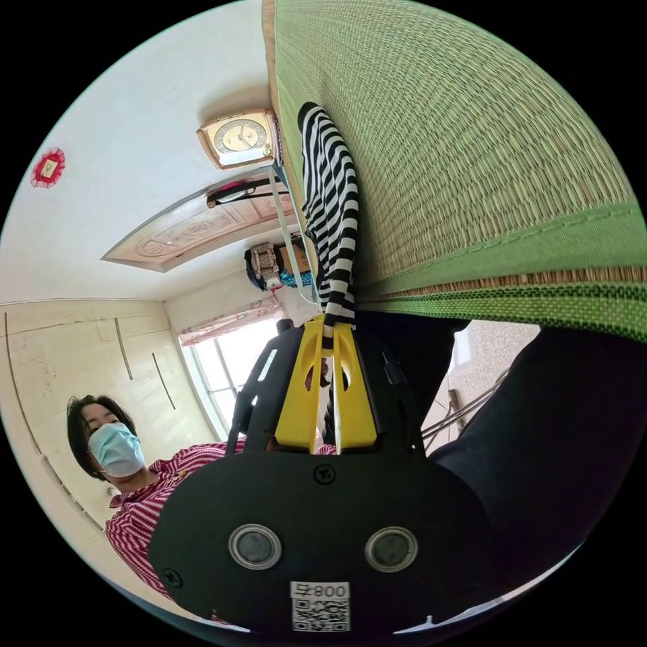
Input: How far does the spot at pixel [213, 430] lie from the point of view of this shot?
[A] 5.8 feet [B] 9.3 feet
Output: [B]
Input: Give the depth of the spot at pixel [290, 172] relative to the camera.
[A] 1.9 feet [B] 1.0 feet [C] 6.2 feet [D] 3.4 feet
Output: [A]
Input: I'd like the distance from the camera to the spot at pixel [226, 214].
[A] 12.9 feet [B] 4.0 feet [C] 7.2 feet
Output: [B]
